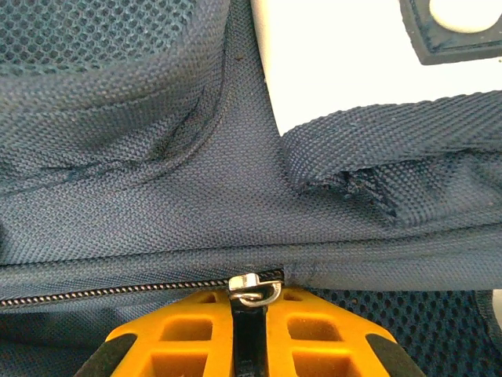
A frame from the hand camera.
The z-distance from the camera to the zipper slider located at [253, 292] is 7.5 centimeters.
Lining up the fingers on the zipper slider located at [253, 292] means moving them 0.1 centimeters to the right and 1.6 centimeters up.
